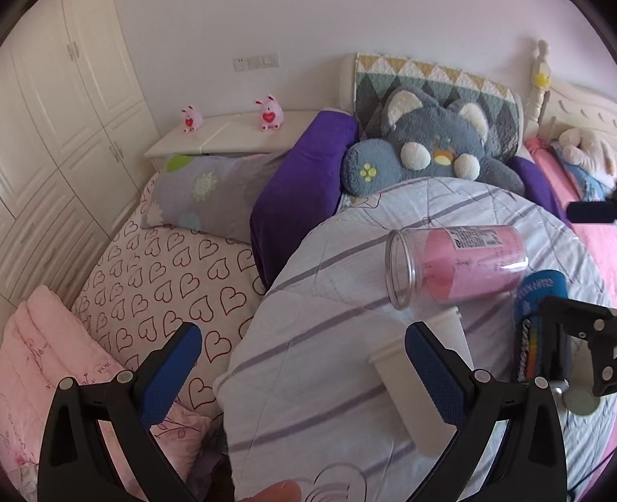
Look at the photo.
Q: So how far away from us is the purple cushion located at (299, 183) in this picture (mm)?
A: 558mm.
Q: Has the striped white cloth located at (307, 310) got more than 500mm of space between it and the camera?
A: No.
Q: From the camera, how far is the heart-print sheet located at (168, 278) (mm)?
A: 784mm.
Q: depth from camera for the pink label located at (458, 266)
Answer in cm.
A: 16.1cm.
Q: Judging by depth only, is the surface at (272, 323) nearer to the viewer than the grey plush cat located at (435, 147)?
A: Yes.
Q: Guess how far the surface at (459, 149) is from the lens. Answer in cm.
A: 62.6cm.
